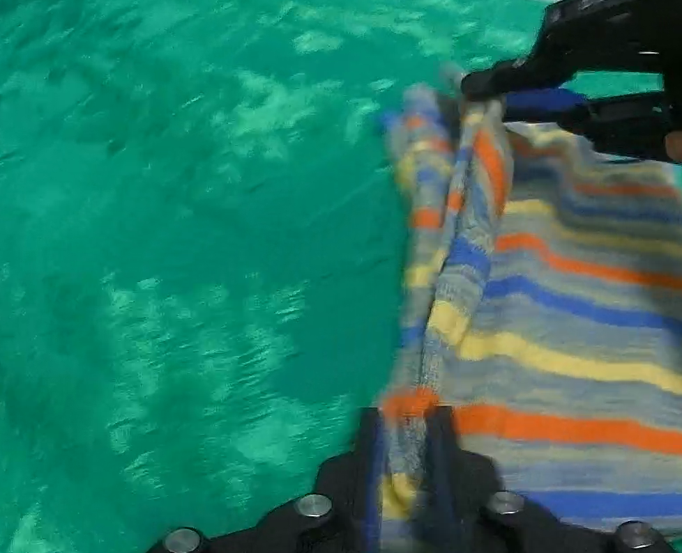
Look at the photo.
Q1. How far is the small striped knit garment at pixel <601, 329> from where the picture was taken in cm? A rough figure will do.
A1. 15 cm

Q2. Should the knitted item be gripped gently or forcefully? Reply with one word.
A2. Gently

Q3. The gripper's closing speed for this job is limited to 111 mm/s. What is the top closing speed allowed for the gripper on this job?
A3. The gripper may close at no more than 111 mm/s.

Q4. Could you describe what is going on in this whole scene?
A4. A striped knit item lies on a shiny green fabric surface. A black gripper at the bottom of the view straddles its folded edge, while another black gripper holds it near the top. It looks as if the fabric is being handled or folded.

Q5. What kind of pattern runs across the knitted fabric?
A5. Multicolored stripes

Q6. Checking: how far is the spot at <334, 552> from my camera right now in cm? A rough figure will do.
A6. 7 cm

